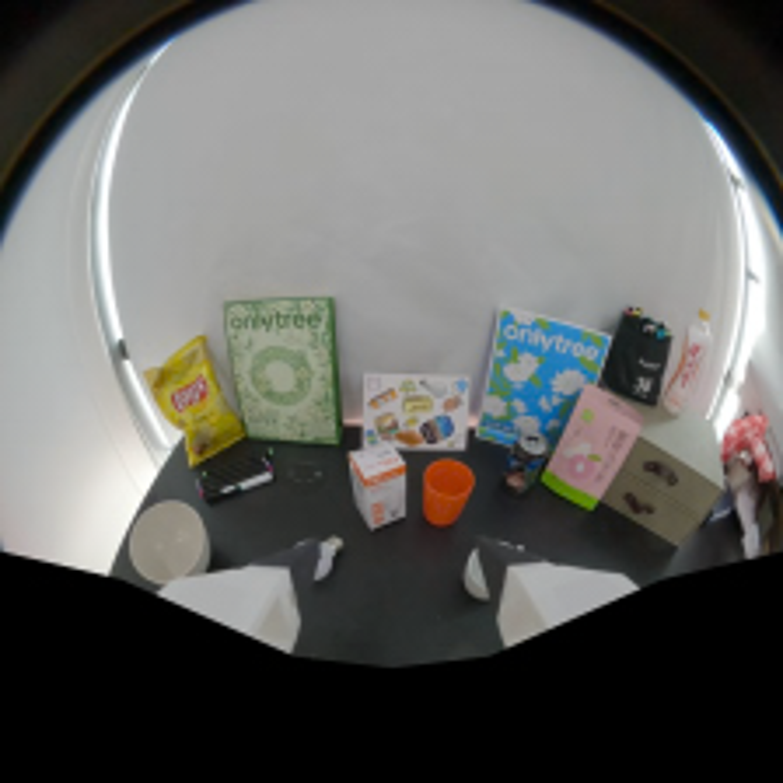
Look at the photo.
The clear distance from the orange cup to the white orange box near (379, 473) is 26 millimetres.
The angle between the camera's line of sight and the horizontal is 33 deg.
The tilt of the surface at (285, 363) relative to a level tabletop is 84 deg.
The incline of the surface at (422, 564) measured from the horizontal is 0 deg.
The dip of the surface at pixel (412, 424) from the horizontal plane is 65 deg.
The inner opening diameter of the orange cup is 65 millimetres.
